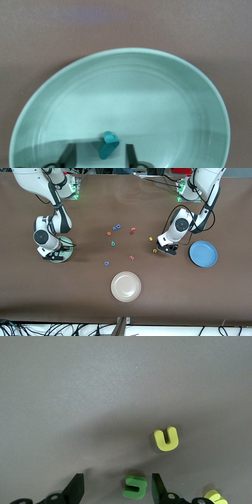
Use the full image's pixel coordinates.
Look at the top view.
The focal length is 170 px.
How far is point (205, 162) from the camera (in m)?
0.18
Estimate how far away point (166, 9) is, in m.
0.15
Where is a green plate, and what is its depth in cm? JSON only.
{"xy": [182, 99], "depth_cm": 16.2}
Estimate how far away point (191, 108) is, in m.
0.16
